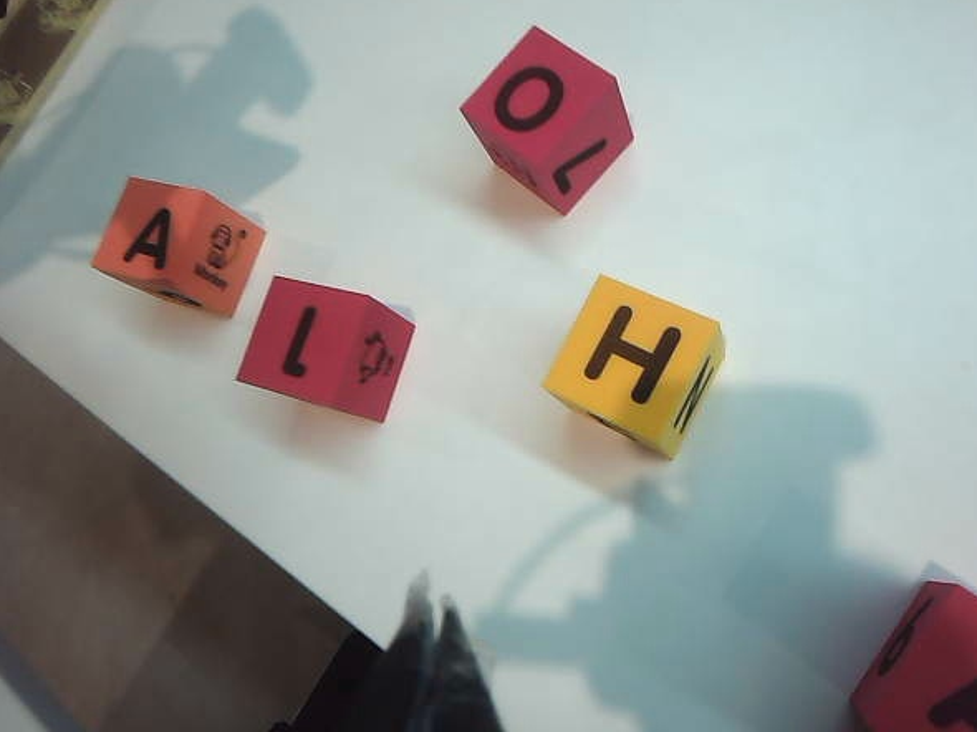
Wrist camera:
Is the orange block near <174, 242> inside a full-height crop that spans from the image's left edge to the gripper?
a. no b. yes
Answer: b.
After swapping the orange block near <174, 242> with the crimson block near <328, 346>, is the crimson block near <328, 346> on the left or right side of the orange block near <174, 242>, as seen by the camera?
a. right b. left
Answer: b.
